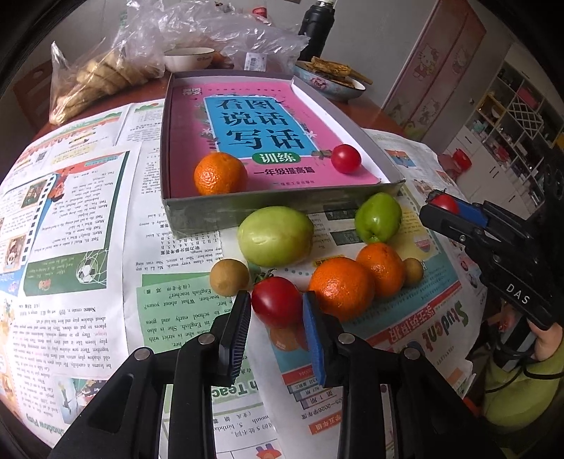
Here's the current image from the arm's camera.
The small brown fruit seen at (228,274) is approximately 2.4 centimetres in width.
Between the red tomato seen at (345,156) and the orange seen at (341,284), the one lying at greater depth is the red tomato.
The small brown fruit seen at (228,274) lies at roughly 12.3 centimetres from the camera.
